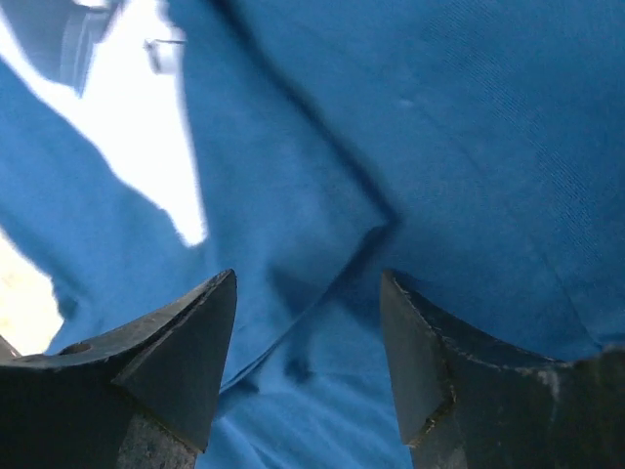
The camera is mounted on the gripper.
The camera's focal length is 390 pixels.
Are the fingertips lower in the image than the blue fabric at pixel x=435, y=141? yes
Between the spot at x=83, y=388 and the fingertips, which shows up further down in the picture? the spot at x=83, y=388
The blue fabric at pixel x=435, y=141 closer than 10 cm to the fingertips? yes
